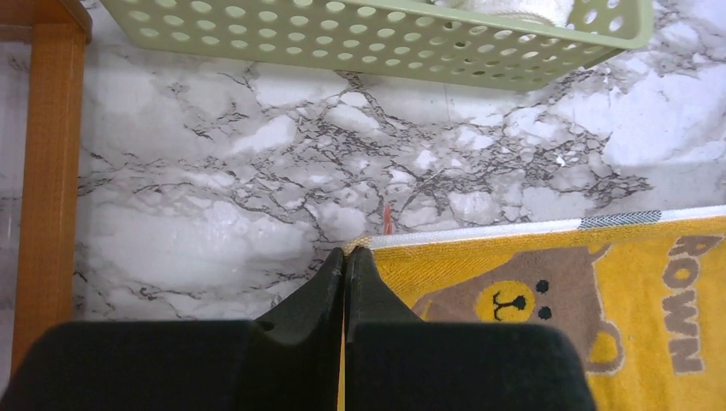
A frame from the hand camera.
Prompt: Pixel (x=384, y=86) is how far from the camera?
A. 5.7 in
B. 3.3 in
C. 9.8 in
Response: C

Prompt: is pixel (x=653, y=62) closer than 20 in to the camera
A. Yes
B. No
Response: A

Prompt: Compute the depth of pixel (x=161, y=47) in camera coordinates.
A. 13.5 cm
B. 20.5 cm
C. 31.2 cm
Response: B

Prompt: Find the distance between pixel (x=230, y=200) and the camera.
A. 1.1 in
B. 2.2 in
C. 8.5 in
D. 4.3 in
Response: C

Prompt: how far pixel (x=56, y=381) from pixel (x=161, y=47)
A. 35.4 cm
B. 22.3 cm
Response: B

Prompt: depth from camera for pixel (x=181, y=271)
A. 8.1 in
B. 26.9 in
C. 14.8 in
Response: A

